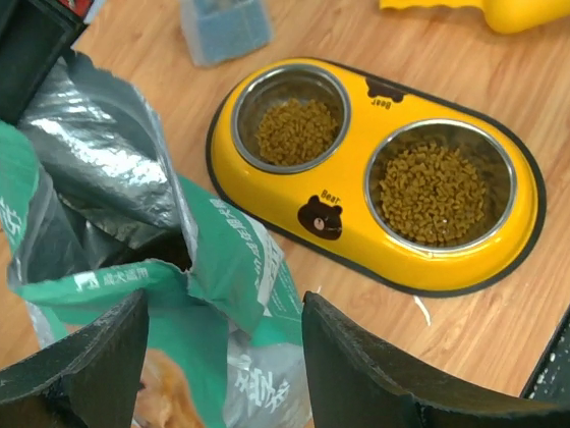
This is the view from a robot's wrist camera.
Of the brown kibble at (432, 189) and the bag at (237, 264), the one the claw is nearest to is the bag.
